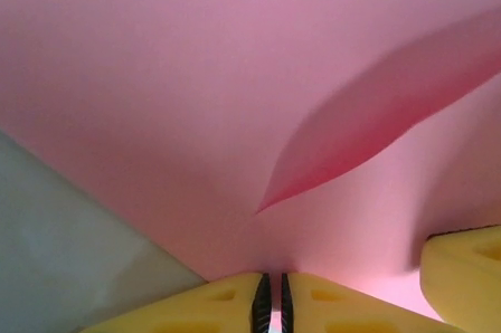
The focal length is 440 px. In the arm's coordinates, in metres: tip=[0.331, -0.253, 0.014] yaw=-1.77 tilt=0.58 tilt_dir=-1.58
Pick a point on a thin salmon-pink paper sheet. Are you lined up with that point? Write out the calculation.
Thin salmon-pink paper sheet: at (310, 66)
Where the gripper would land: (272, 292)
Gap right in the picture ≈ 0.008 m
Gap up in the picture ≈ 0.048 m
Picture right, in the arm's axes = (cos(yaw), sin(yaw)) = (cos(-1.77), sin(-1.77)) = (-0.198, -0.980)
Picture up, in the arm's axes = (-sin(yaw), cos(yaw)) = (0.980, -0.198)
Move = gap right * picture right + gap up * picture up = 0.008 * (-0.198, -0.980) + 0.048 * (0.980, -0.198) = (0.045, -0.017) m
Target = tip + move = (0.331, -0.253) + (0.045, -0.017) = (0.376, -0.270) m
Length of the move = sqrt(0.045^2 + (-0.017)^2) = 0.048 m
Lined up (within 0.02 m)? 0.048 >= 0.02, so no
